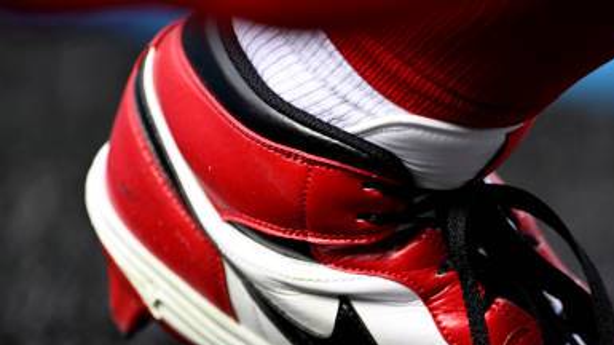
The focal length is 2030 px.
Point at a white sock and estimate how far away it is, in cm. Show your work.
Position in the image: (366, 106)
Edge pixels: (235, 29), (480, 170)
Apparent size = √((480 − 235)² + (170 − 29)²) = 283 px
True size ≈ 9.3 cm
Depth = focal length × true size / apparent size = 2030 × 9.3 / 283 = 66.7 cm
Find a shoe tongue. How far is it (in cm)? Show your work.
Position in the image: (445, 149)
Edge pixels: (354, 133), (511, 152)
Apparent size = √((511 − 354)² + (152 − 133)²) = 158 px
True size ≈ 5.2 cm
Depth = focal length × true size / apparent size = 2030 × 5.2 / 158 = 66.8 cm
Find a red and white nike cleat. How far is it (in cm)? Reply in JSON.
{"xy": [418, 333], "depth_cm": 69.3}
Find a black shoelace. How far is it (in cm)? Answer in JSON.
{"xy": [533, 291], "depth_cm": 70.1}
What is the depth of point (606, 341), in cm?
68.3
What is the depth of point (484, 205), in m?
0.70
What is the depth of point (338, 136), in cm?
67.1
